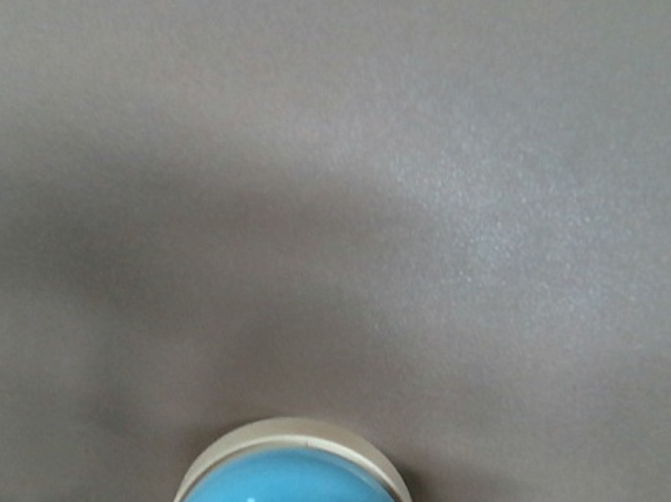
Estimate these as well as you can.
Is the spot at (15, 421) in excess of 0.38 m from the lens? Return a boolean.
false
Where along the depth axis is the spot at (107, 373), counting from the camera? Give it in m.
approx. 0.157 m
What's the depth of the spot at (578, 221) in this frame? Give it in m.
approx. 0.158 m
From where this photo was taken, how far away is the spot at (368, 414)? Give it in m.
approx. 0.160 m
